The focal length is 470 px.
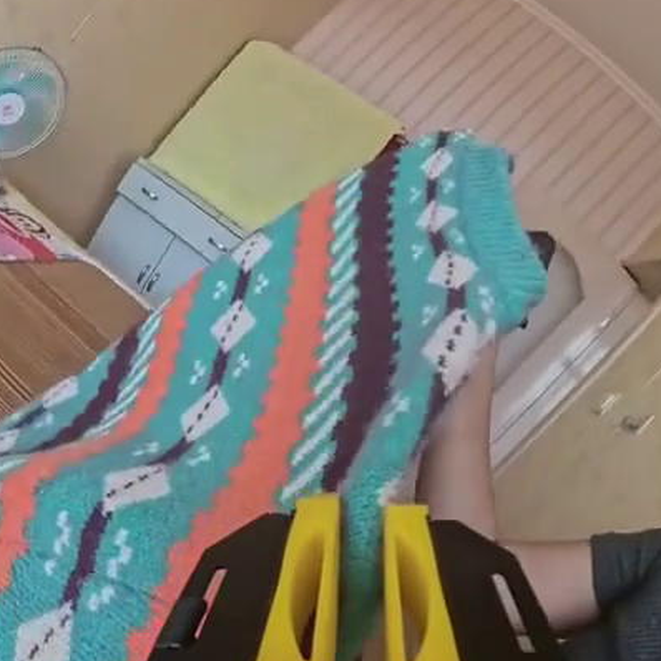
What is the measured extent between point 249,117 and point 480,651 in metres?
2.79

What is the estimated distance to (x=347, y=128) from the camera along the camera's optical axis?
2468 mm

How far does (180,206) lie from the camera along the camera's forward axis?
2481 mm

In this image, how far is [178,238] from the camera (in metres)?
2.50

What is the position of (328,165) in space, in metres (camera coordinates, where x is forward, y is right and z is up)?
(2.477, -0.022, 0.866)

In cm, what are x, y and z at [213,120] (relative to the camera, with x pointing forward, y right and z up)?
(254.8, -63.1, 118.7)

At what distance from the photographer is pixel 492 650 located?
64 millimetres

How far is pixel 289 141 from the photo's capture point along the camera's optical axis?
249.6cm

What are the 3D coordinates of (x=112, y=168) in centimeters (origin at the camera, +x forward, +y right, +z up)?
(236.5, -111.2, 91.2)

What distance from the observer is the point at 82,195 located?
2.28m

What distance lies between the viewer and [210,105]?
8.369 feet

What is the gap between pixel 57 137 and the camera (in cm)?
192.2

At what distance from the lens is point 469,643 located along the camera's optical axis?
66mm
